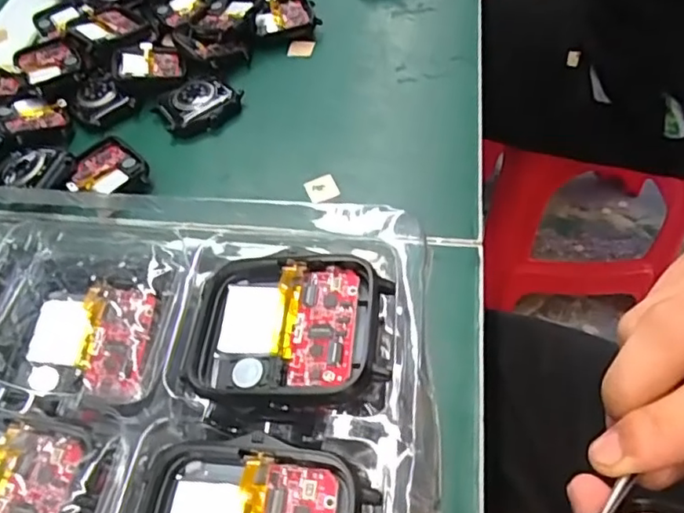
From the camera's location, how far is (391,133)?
326 millimetres

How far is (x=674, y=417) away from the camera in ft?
0.57

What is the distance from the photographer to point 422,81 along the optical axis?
0.35m

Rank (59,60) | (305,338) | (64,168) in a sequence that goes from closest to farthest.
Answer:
(305,338)
(64,168)
(59,60)

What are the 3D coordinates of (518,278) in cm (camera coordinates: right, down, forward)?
(29.8, 3.8, 100.9)

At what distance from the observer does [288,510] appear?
11.6 cm

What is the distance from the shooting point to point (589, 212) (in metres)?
1.22

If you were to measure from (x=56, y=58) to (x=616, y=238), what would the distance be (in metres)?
1.11

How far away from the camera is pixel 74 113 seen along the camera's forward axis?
0.34 metres

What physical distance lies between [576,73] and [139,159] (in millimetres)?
511

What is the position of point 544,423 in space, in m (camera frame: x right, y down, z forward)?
(0.176, 0.145, 0.518)

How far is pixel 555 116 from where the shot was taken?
65.9 cm

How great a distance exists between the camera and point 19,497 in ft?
0.44

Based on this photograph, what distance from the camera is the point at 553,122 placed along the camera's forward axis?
0.67 meters

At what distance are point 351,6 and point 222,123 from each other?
13.4 centimetres

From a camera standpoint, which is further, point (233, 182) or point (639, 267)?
point (639, 267)

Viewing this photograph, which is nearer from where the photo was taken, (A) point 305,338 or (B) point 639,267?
(A) point 305,338

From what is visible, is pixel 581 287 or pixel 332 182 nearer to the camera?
pixel 332 182

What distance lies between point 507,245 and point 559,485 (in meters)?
0.53

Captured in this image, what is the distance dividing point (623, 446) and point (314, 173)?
0.633 ft

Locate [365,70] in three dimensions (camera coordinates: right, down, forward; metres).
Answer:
(0.014, -0.114, 0.365)

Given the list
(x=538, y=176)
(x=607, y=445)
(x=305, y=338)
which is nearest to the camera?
(x=305, y=338)

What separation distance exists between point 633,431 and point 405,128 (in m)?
0.20
